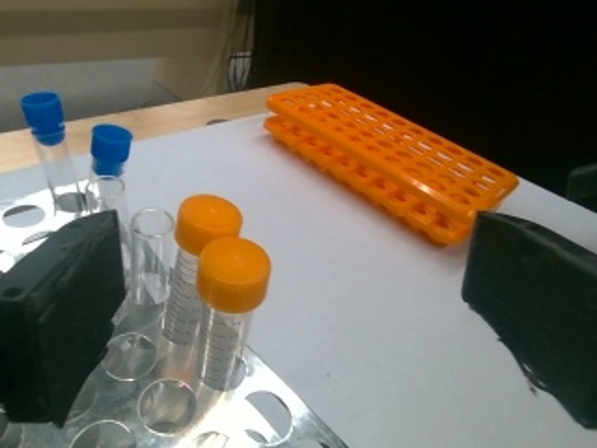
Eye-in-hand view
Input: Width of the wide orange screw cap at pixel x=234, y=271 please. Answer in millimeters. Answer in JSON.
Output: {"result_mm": 20}
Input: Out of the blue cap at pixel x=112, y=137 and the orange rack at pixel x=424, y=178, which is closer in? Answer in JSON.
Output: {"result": "blue cap"}
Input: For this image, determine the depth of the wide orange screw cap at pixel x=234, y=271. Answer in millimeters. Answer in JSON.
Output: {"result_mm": 112}
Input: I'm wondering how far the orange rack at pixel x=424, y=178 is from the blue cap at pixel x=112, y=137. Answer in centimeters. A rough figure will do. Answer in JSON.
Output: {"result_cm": 28}
